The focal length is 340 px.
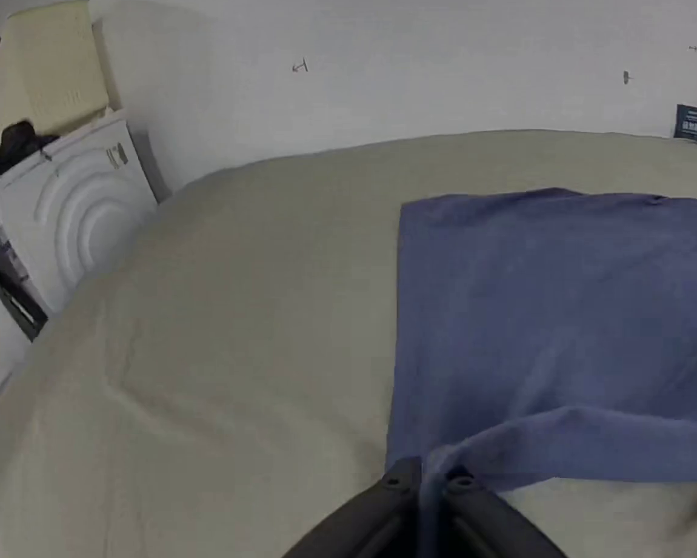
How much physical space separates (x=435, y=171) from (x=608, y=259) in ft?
1.38

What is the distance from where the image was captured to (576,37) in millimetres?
689

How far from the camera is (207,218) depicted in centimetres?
71.5

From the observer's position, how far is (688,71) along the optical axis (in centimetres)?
59.3

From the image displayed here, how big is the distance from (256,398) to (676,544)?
33.1 centimetres

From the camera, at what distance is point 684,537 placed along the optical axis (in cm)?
9.0

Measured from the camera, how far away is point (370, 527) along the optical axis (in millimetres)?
67

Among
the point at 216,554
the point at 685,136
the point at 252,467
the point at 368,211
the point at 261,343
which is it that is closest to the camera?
the point at 216,554

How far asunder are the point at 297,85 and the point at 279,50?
12.8 cm

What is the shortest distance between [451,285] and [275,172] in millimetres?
727

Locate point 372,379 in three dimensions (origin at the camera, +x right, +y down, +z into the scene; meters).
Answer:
(0.017, 0.079, 0.264)

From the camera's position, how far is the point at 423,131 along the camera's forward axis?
96.8 centimetres

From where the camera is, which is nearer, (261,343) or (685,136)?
(261,343)

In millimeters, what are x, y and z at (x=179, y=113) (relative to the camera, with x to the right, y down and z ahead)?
(-611, -574, 1051)

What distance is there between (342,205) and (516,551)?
0.55 metres

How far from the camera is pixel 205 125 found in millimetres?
1068

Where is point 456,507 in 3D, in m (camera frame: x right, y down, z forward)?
(0.025, 0.059, 0.072)

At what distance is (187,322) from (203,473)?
21.4cm

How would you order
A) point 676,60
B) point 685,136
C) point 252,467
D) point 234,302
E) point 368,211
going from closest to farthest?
point 252,467 → point 234,302 → point 368,211 → point 676,60 → point 685,136

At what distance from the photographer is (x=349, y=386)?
26.4 cm

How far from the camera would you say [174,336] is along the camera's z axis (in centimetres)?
38.8

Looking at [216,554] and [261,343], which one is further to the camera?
[261,343]
